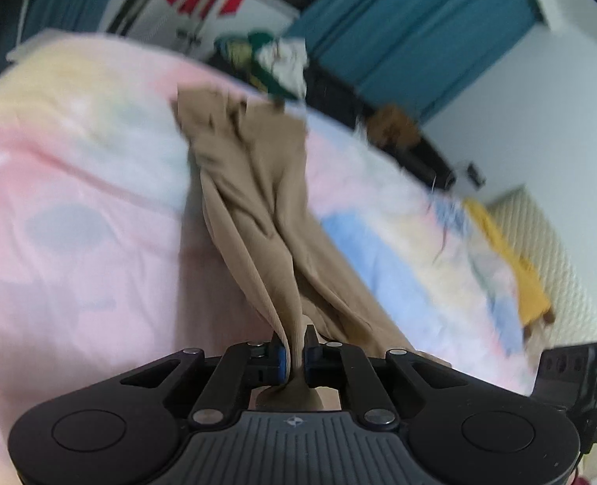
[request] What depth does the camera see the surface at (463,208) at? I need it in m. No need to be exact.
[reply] 1.29 meters
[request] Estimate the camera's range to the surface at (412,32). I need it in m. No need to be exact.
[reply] 1.46 meters
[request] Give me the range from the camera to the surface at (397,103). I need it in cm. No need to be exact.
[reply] 196 centimeters
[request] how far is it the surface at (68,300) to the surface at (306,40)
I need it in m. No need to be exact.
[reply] 1.80 meters
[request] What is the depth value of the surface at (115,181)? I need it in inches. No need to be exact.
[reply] 10 inches
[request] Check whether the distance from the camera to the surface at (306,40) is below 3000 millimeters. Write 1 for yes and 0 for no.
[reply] 1
